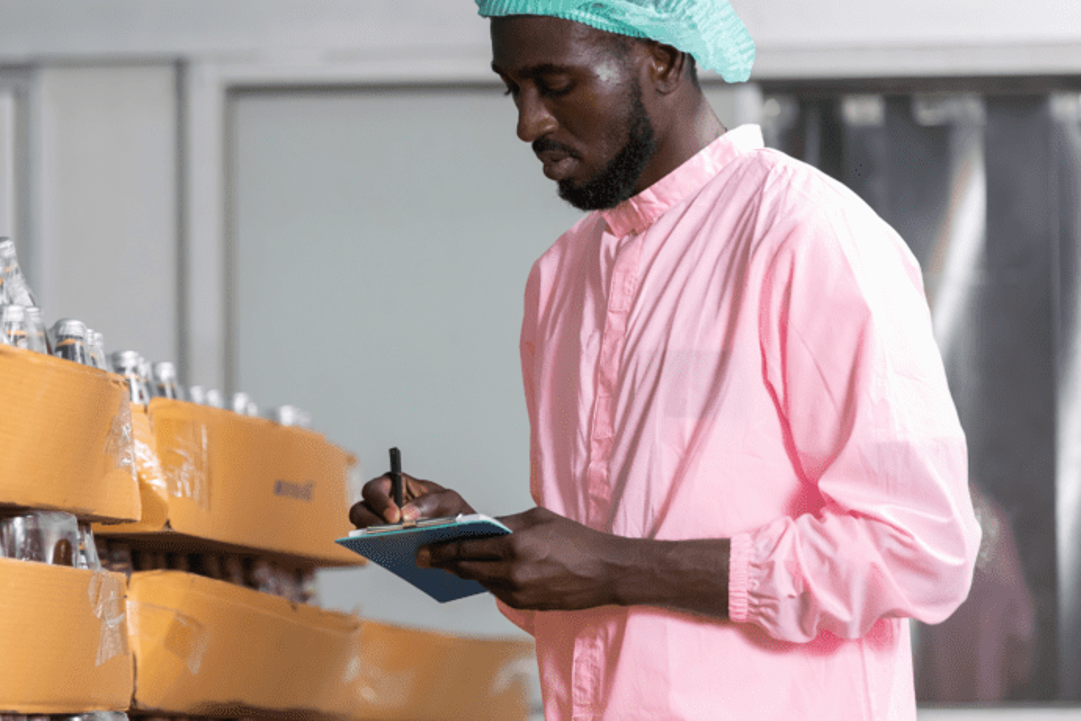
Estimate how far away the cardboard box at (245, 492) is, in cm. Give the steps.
Endpoints: (100, 525), (361, 564)
Real size ~ 23.3 cm
Apparent size = sqrt((361 - 100)**2 + (564 - 525)**2) = 264 px
Focal length ~ 3930 px
Depth = focal length * real size / apparent size = 3930 * 23.3 / 264 = 346.9 cm
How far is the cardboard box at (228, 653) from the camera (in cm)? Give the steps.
Endpoints: (129, 639), (355, 647)
Real size ~ 19.2 cm
Apparent size = sqrt((355 - 129)**2 + (647 - 639)**2) = 226 px
Depth = focal length * real size / apparent size = 3930 * 19.2 / 226 = 333.9 cm
